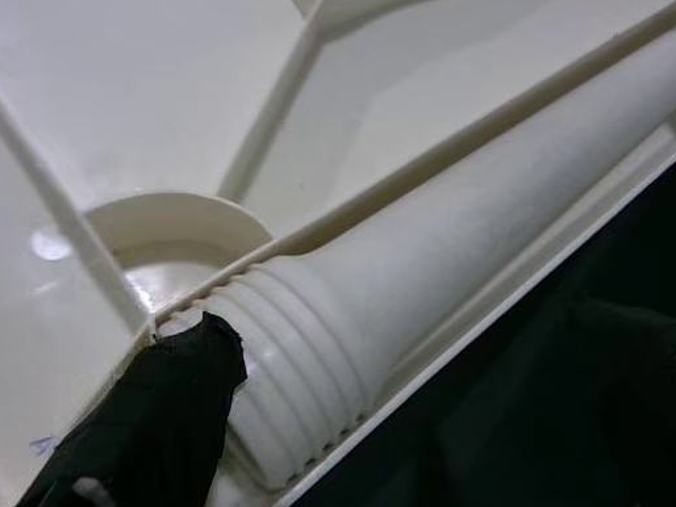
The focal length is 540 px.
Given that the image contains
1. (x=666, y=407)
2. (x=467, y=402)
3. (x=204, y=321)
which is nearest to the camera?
(x=666, y=407)

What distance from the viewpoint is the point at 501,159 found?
0.504ft

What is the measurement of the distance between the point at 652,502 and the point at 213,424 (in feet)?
0.211

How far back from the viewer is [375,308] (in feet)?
0.382

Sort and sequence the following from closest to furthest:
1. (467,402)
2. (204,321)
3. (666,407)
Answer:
(666,407) < (204,321) < (467,402)

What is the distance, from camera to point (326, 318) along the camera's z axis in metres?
0.108

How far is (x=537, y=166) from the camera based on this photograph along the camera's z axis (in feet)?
0.518

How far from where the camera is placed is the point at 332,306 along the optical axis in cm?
11.0

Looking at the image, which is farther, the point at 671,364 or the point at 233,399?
the point at 233,399

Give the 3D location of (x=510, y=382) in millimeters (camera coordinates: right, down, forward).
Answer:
(64, 48, 192)

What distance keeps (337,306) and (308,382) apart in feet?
0.054

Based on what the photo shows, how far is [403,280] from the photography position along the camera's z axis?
12.3 centimetres

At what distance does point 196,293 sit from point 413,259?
0.163 feet

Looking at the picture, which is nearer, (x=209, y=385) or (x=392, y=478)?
(x=209, y=385)

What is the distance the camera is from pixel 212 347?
3.52 inches

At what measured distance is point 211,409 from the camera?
0.085 m

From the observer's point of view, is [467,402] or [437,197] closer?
[437,197]

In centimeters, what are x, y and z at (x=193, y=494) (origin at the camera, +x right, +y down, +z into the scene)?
(-2.1, 3.5, 7.8)

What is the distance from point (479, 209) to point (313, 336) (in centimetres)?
6.1

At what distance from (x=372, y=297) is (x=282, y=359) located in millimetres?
25

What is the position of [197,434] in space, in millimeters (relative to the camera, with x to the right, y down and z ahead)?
(-21, 27, 80)

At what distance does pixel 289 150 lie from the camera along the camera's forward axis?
0.173 m
